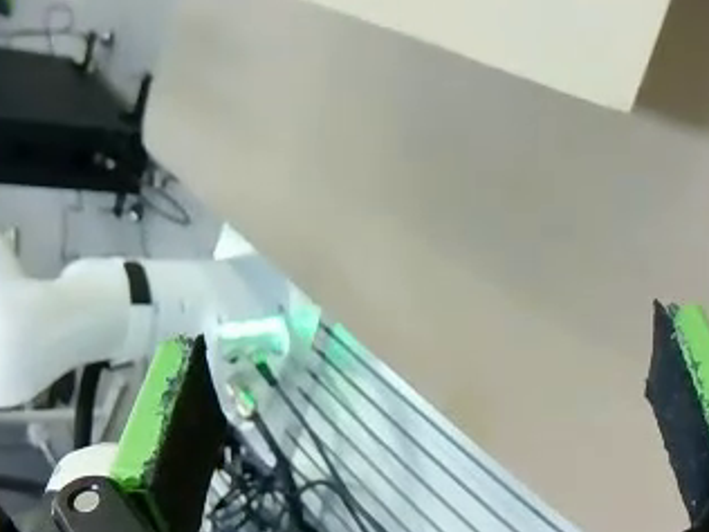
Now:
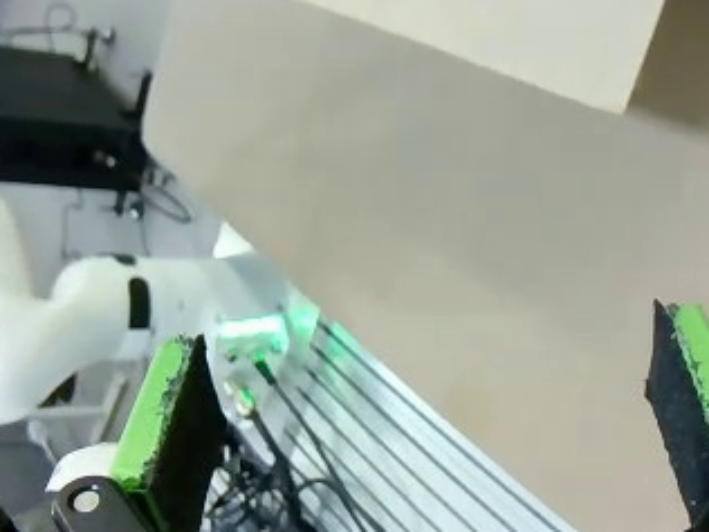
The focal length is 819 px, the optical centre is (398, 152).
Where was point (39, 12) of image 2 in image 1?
[38, 14]
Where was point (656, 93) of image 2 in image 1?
[661, 92]
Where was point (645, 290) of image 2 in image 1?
[645, 291]
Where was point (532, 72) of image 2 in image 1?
[538, 72]
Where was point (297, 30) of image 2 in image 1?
[298, 30]
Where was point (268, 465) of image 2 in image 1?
[269, 467]
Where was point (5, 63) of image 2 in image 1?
[4, 65]
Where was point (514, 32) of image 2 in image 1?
[519, 31]
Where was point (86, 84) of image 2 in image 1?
[85, 86]
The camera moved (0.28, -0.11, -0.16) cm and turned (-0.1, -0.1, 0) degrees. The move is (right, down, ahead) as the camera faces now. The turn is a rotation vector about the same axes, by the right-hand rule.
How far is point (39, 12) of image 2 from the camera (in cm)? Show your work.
Same point in image 1: (38, 14)
Lens distortion: too large to triangulate
Depth by eye ~ 435.0 cm
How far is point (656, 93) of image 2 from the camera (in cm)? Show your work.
Same point in image 1: (661, 92)
Lens distortion: too large to triangulate
Depth by eye ~ 44.4 cm
